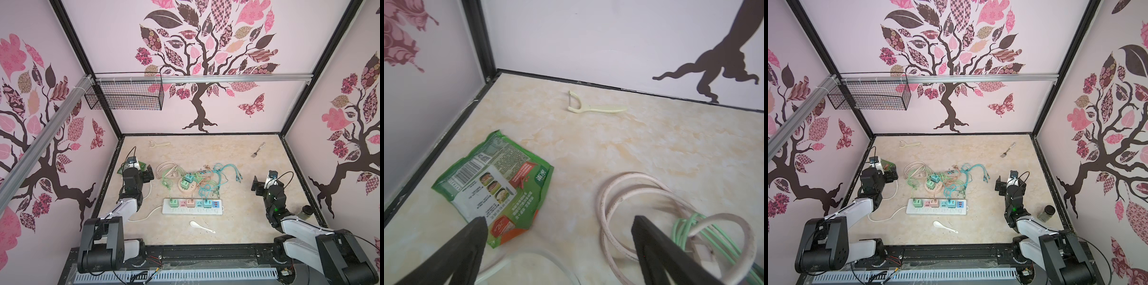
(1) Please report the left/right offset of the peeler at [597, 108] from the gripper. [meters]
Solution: 0.091 metres to the right.
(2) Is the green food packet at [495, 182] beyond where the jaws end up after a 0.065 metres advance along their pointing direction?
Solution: Yes.
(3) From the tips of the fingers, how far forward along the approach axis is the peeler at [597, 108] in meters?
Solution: 0.284 metres.
